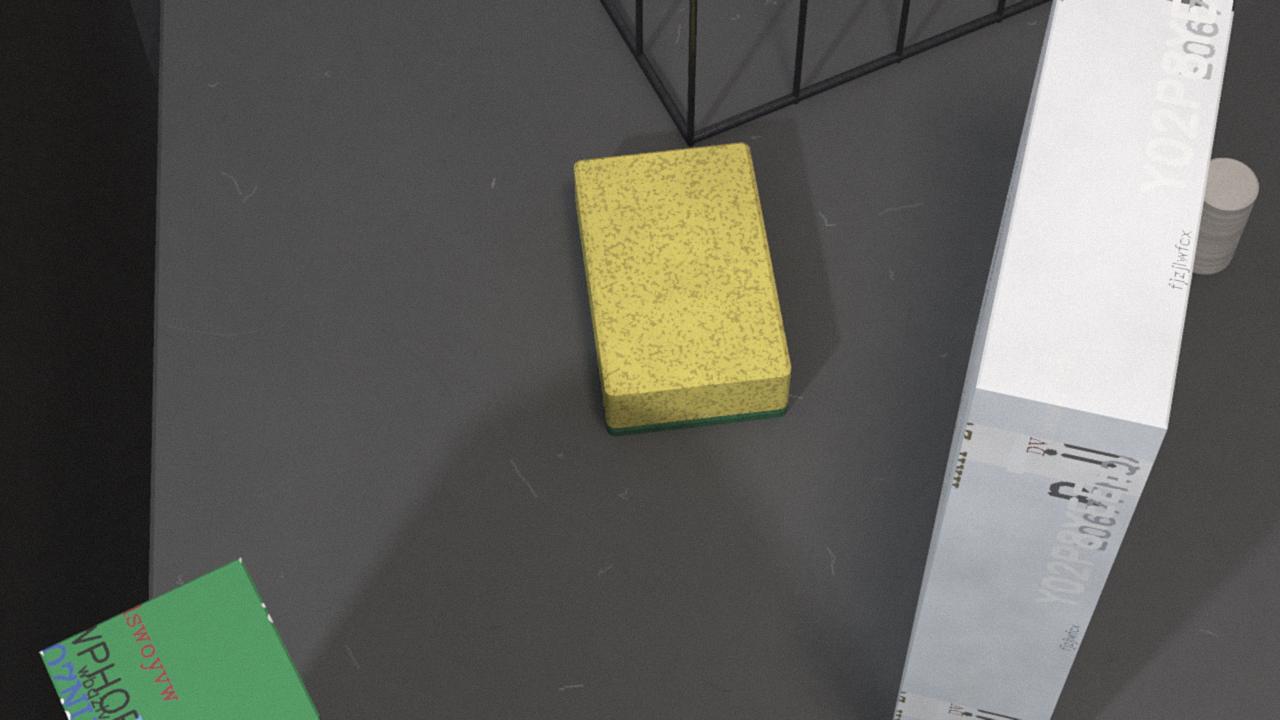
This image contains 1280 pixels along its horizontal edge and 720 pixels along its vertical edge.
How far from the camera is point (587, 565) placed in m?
0.898

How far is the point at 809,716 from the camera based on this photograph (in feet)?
2.840

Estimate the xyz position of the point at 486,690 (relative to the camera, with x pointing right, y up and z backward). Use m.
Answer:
(-0.058, -0.126, -0.872)

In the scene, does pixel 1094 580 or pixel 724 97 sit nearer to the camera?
pixel 1094 580

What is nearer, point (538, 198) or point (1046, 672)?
point (1046, 672)

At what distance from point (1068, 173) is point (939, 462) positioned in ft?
0.966

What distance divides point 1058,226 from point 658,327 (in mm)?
300

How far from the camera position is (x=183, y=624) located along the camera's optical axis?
0.662 metres

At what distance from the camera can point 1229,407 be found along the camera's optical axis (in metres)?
0.932

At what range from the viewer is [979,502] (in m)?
0.660

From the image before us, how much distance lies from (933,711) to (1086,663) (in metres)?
0.104

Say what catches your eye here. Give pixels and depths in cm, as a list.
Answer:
- cylinder (1224, 213): 92.3 cm

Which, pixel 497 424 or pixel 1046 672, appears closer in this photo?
pixel 1046 672

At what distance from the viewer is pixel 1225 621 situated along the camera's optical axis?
2.901 feet

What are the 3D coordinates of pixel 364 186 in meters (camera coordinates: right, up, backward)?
(-0.119, 0.075, -0.989)

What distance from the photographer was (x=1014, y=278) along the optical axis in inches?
24.53

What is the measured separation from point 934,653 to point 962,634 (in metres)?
0.021

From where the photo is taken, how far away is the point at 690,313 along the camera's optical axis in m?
0.913
